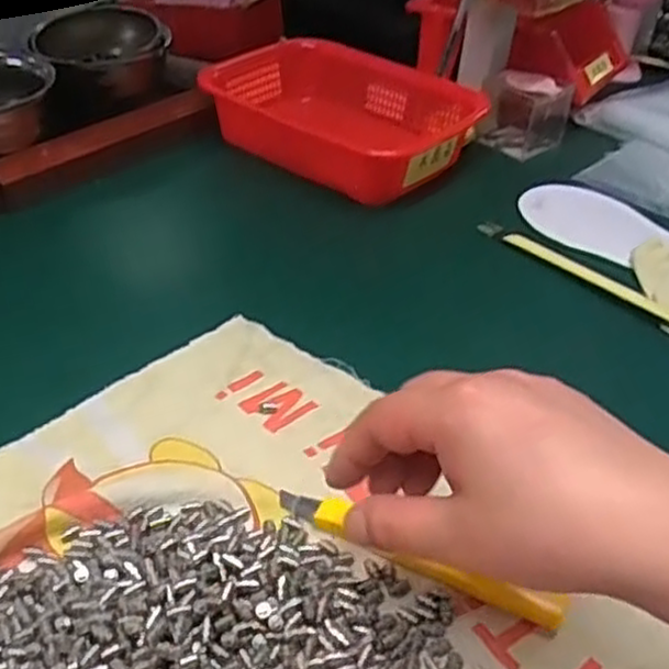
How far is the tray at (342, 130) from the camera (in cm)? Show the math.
Opposite edges: (199, 73), (458, 159)
Physical span ~ 23.0 cm
Apparent span = sqrt((458 - 199)**2 + (159 - 73)**2) = 273 px
Focal length ~ 810 px
Distance = focal length * physical span / apparent span = 810 * 23.0 / 273 = 68.2 cm
